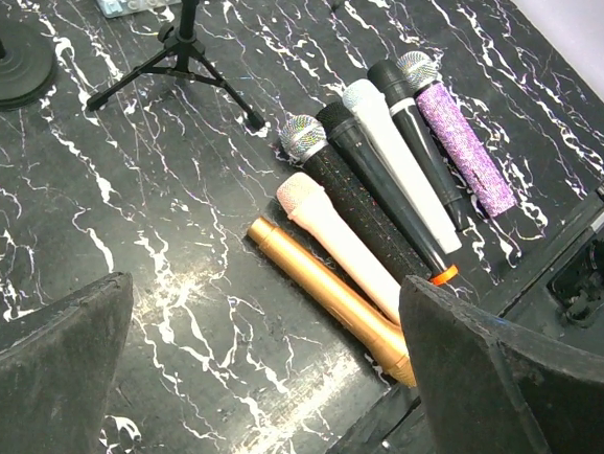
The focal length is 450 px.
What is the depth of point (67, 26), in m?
0.52
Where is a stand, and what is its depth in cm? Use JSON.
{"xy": [0, 76], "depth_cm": 46.2}
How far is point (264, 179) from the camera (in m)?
0.52
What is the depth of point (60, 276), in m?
0.43
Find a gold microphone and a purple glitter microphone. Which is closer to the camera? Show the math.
Gold microphone: at (378, 334), depth ~ 45.4 cm
Purple glitter microphone: at (437, 106), depth ~ 57.5 cm
Depths: 45.4 < 57.5
Answer: gold microphone
